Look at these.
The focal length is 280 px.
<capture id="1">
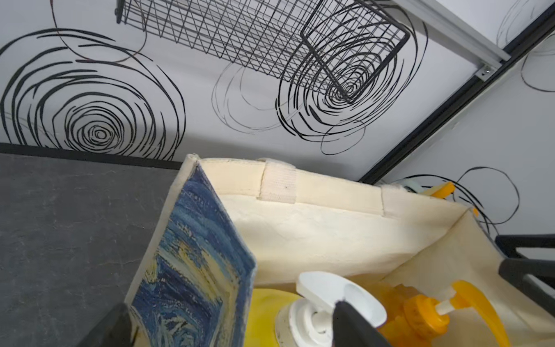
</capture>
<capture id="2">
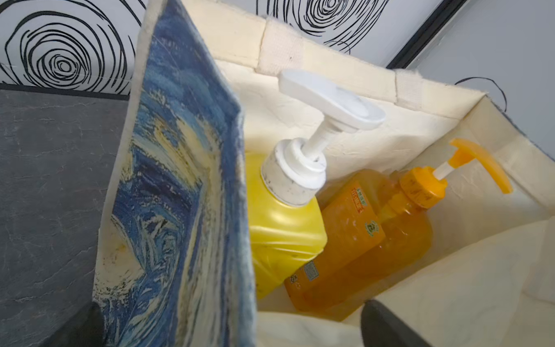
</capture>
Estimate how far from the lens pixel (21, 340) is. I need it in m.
0.218
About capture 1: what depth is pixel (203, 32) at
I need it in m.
0.398
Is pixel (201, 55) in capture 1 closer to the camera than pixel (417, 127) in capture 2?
No
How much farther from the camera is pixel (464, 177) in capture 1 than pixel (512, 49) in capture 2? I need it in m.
0.112
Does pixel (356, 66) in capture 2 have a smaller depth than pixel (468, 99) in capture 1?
Yes
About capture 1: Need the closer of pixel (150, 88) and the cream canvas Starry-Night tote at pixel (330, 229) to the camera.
cream canvas Starry-Night tote at pixel (330, 229)
